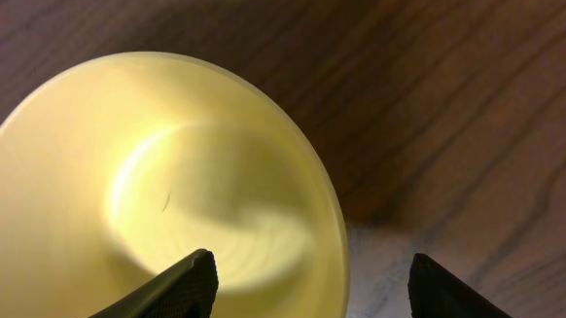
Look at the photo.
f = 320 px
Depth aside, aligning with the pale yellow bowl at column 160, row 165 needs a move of 6.3 centimeters left and 1.4 centimeters up.
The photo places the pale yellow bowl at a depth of 13.4 centimeters.
